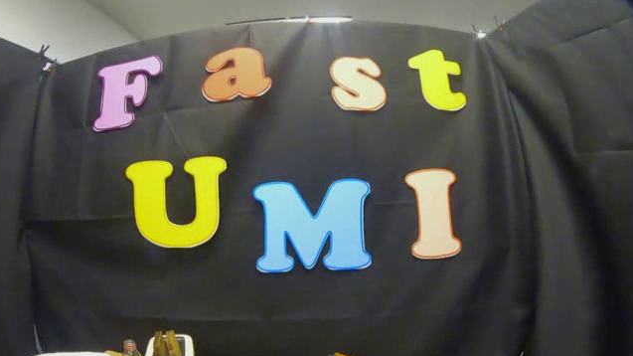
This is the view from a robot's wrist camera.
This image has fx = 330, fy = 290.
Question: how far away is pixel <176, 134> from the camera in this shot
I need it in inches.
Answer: 37.5 inches.

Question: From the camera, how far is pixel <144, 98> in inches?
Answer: 38.4 inches.

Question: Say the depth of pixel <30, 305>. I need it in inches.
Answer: 29.0 inches.

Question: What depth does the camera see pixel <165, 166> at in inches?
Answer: 36.2 inches.

